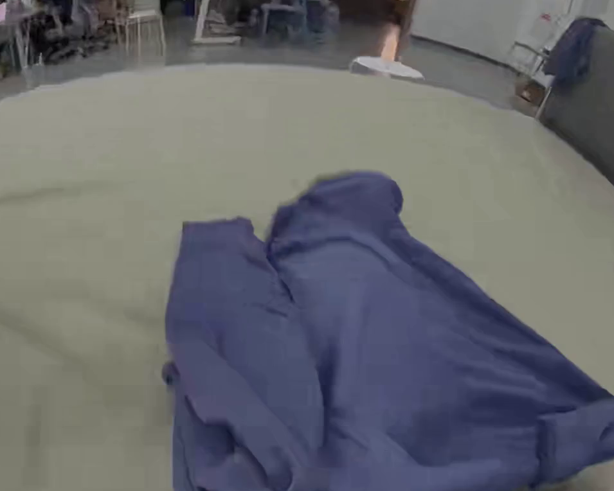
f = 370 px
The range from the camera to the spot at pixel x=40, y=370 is 26.9 cm.
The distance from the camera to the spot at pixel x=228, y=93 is 86.4 cm.
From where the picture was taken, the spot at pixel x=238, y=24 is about 428.0 cm away.
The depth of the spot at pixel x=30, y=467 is 20.1 cm.
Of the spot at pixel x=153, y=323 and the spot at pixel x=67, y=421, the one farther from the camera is the spot at pixel x=153, y=323.
